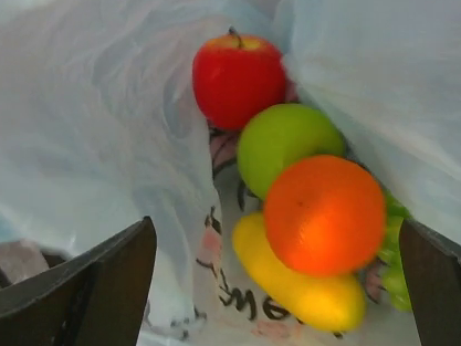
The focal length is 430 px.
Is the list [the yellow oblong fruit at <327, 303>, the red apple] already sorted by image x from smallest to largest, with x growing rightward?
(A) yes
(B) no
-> (B) no
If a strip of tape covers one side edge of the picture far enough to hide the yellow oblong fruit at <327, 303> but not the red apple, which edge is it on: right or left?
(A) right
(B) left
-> (A) right
